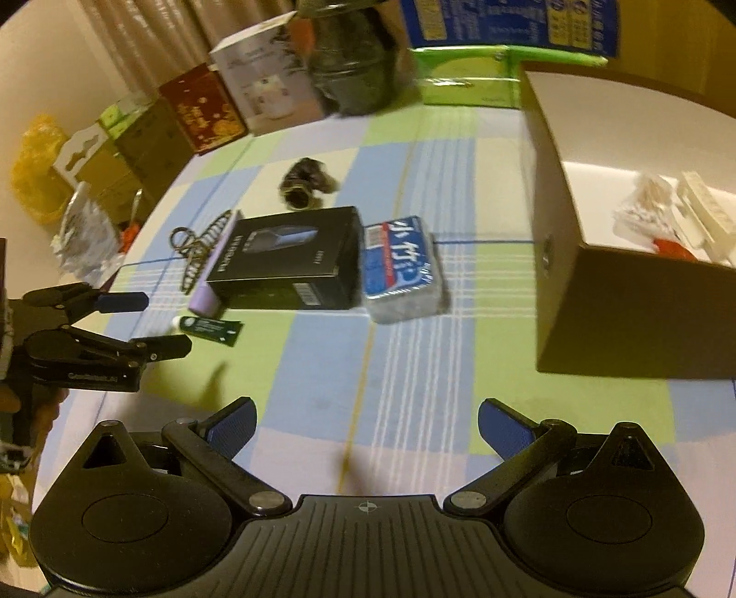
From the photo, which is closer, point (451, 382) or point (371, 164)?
point (451, 382)

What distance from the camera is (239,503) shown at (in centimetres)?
5.6

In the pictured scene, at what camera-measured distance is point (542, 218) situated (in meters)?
0.199

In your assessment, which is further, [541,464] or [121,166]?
[121,166]

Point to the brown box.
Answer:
(644, 313)

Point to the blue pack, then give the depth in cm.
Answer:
(401, 269), 24.1 cm

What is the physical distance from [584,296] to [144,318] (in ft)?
1.346

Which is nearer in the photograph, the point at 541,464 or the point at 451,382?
the point at 541,464

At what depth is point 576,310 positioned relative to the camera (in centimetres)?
14.0

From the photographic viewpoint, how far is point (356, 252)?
0.896 ft

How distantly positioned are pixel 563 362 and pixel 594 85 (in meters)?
0.257

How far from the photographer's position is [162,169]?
1.019 meters

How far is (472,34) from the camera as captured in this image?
30.3 cm

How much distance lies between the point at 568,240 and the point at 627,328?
6.0 cm

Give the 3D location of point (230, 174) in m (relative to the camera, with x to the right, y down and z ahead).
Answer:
(-0.204, -0.217, 0.456)

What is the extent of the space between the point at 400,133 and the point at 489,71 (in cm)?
15.0

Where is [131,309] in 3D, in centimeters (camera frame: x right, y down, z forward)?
(-21.8, -0.9, 26.8)

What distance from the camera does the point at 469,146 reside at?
346 millimetres

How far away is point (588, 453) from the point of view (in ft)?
0.238
